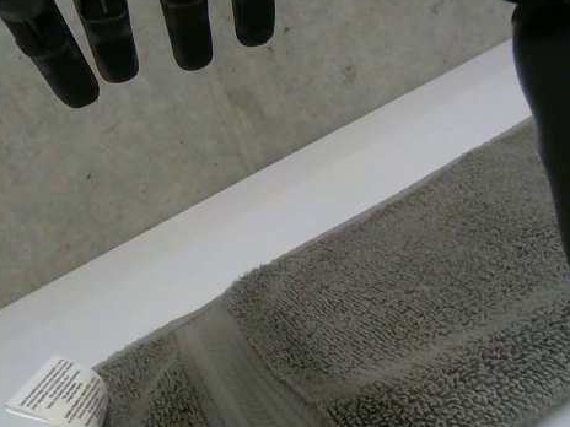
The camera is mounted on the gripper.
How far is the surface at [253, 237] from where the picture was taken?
approximately 44.7 centimetres
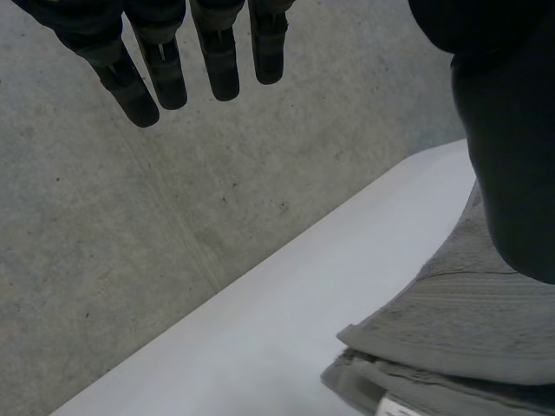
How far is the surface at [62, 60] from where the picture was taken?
approximately 57.1 centimetres
